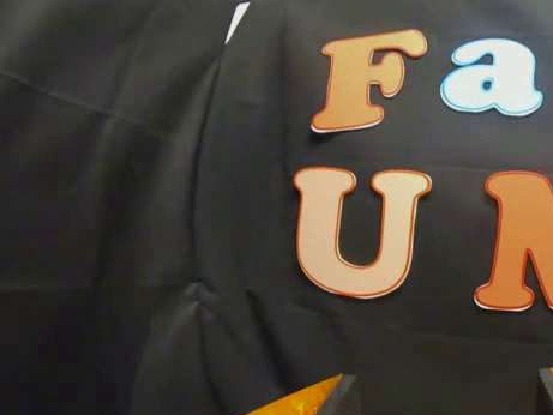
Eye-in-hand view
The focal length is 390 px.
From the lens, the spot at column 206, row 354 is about 87.4 centimetres away.
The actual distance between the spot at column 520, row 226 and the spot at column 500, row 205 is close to 5.9 centimetres.
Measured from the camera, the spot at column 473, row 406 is 62.4 centimetres away.
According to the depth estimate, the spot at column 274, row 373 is 89.3 centimetres from the camera.
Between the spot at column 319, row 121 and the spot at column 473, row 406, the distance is 79.5 centimetres.
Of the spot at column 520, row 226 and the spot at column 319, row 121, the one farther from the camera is the spot at column 319, row 121.
